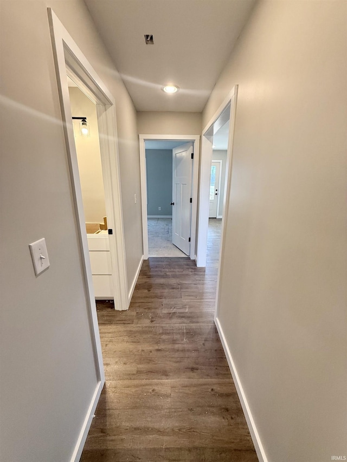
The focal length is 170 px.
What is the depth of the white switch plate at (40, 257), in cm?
65.2
